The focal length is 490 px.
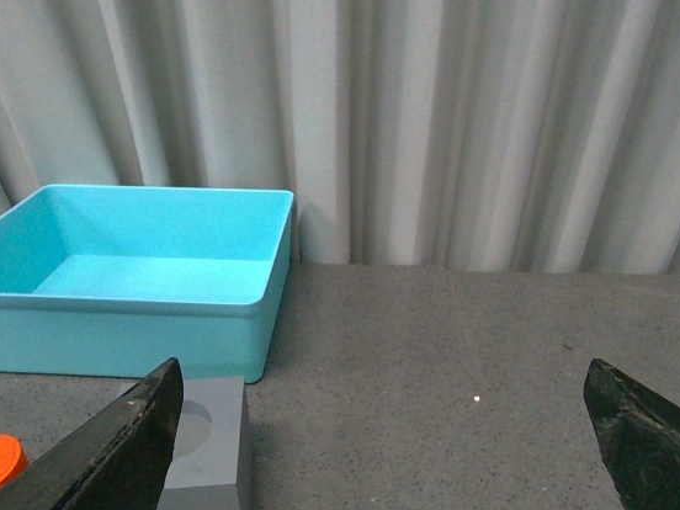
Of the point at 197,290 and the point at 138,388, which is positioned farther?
the point at 197,290

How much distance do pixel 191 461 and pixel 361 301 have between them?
12.32 inches

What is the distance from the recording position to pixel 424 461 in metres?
0.390

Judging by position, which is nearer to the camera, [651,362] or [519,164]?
[651,362]

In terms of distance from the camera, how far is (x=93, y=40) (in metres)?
0.545

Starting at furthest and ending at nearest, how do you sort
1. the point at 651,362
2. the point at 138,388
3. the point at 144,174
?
the point at 144,174 > the point at 651,362 > the point at 138,388

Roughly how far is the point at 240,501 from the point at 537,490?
223mm

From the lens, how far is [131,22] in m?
0.523

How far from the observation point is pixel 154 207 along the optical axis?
2.015ft

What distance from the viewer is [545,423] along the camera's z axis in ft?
1.393

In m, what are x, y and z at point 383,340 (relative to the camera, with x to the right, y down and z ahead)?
(0.046, 0.090, 0.517)

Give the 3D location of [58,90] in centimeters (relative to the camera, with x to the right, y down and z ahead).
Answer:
(-31.8, -18.6, 54.8)

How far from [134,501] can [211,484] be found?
22.8cm

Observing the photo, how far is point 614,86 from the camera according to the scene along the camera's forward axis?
0.528m

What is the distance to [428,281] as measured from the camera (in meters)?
0.620

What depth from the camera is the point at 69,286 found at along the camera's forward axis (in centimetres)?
58.7

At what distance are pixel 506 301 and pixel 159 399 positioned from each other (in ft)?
1.810

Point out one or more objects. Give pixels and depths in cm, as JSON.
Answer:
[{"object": "round-recess cube", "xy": [203, 477], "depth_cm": 28.7}]
